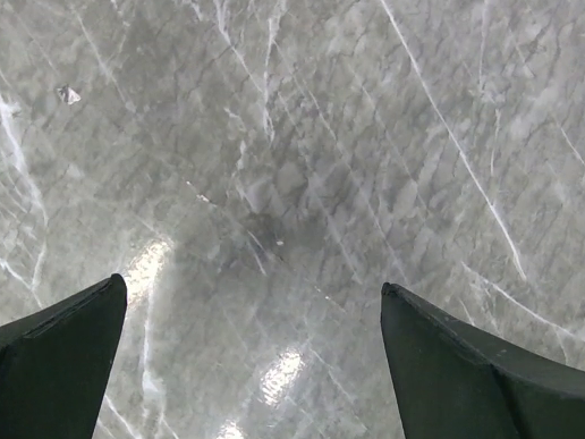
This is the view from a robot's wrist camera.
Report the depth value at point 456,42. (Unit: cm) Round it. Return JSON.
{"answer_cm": 32}
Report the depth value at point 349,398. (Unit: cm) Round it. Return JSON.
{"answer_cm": 29}
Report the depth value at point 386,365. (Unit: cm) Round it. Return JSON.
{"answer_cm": 30}
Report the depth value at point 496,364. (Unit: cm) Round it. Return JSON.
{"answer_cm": 8}
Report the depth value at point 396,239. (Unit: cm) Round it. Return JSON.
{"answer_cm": 30}
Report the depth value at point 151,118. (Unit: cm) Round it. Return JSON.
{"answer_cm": 28}
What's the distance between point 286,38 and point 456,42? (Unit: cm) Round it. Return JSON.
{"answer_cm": 12}
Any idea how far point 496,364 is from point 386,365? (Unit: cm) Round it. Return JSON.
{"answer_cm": 23}
